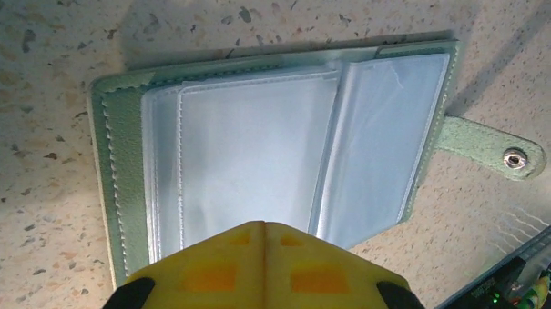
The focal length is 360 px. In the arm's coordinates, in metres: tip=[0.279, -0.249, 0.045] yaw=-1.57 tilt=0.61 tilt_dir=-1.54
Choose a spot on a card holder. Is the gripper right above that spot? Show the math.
Card holder: at (117, 167)
Going straight down, the gripper lands at: (217, 190)
Gap right in the image ≈ -0.028 m
Gap up in the image ≈ 0.019 m
Image right, in the arm's axes = (cos(yaw), sin(yaw)) = (cos(-1.57), sin(-1.57)) = (0.001, -1.000)
Image up, in the arm's axes = (-sin(yaw), cos(yaw)) = (1.000, 0.001)
Move = gap right × image right + gap up × image up = -0.028 × (0.001, -1.000) + 0.019 × (1.000, 0.001) = (0.019, 0.028) m
New position = tip + move = (0.279, -0.249) + (0.019, 0.028) = (0.298, -0.221) m
Distance to move = √(0.019² + 0.028²) = 0.034 m
Lined up (within 0.02 m)? 0.034 ≥ 0.02, so no
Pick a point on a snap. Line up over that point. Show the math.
Snap: at (514, 158)
Going straight down, the gripper lands at: (217, 190)
Gap right in the image ≈ 0.145 m
Gap up in the image ≈ -0.025 m (measured in the arm's xy plane; from this camera angle, the point appears above the landing spot)
Image right, in the arm's axes = (cos(yaw), sin(yaw)) = (cos(-1.57), sin(-1.57)) = (0.001, -1.000)
Image up, in the arm's axes = (-sin(yaw), cos(yaw)) = (1.000, 0.001)
Move = gap right × image right + gap up × image up = 0.145 × (0.001, -1.000) + (-0.025) × (1.000, 0.001) = (-0.025, -0.145) m
New position = tip + move = (0.279, -0.249) + (-0.025, -0.145) = (0.254, -0.394) m
Distance to move = √((-0.025)² + (-0.145)²) = 0.147 m
Lined up to begin with (within 0.02 m)? 0.147 ≥ 0.02, so no
